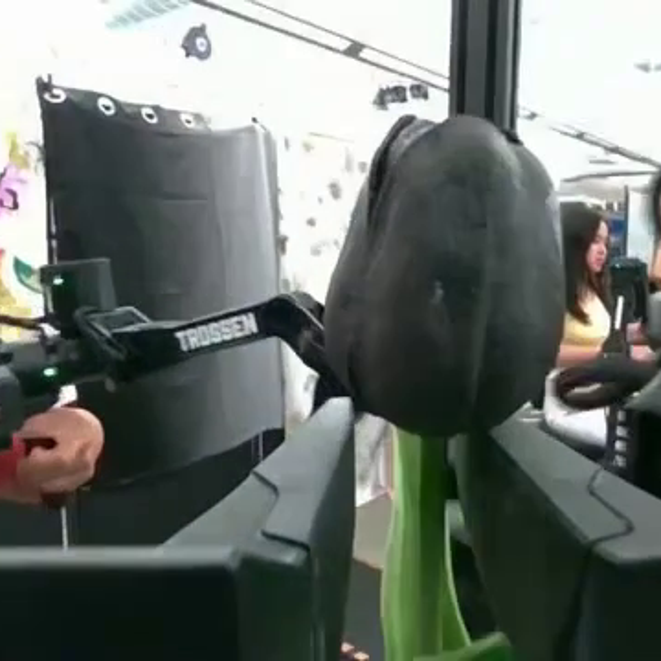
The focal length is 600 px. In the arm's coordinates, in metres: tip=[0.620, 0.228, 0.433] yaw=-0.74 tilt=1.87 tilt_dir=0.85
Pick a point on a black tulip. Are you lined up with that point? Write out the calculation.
Black tulip: pixel (445, 276)
Going straight down, the gripper lands at: (387, 542)
Offset right in the image ~ 0.003 m
Offset up in the image ~ -0.028 m, ignoring height (the point only appears above the landing spot because of the viewpoint)
Image right, in the arm's axes = (cos(yaw), sin(yaw)) = (cos(-0.74), sin(-0.74)) = (0.738, -0.674)
Image up, in the arm's axes = (-sin(yaw), cos(yaw)) = (0.674, 0.738)
Move = offset right * image right + offset up * image up = 0.003 * (0.738, -0.674) + (-0.028) * (0.674, 0.738) = (-0.017, -0.023) m
Goal = tip + move = (0.620, 0.228) + (-0.017, -0.023) = (0.603, 0.205) m
Length of the move = sqrt((-0.017)**2 + (-0.023)**2) = 0.029 m
Lined up (within 0.02 m)? 0.029 >= 0.02, so no
